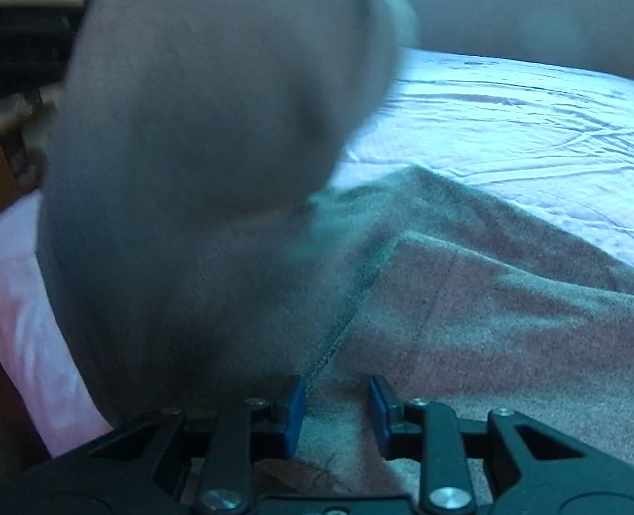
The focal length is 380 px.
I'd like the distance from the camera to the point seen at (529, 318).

approximately 16.3cm

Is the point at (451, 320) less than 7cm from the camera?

no

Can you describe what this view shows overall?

A dark two-jawed gripper reaches in from the bottom edge, over a piece of grayish cloth lying on a wrinkled, pale sheet-like surface. A large, blurry gray shape rises on the left, and the edge of the background on that side is dark and cluttered.

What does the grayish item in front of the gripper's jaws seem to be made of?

It seems to be made of soft fabric.

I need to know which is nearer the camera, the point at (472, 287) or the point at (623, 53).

the point at (472, 287)

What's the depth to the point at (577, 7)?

approximately 105.8cm

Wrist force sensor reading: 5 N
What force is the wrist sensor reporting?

The wrist sensor is reporting 5 N.

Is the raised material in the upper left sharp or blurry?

Blurry

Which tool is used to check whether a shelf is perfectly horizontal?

A spirit level

